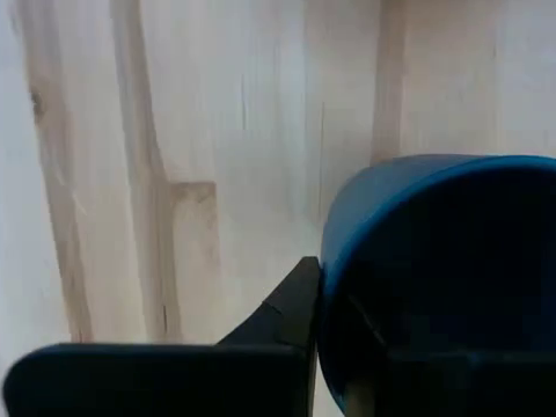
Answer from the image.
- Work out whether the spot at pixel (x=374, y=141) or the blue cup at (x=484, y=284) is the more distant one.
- The spot at pixel (x=374, y=141)
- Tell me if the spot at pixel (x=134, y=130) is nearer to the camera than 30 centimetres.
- Yes
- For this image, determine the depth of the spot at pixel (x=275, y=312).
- 7.0 centimetres
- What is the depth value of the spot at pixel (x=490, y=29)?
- 16.4 centimetres
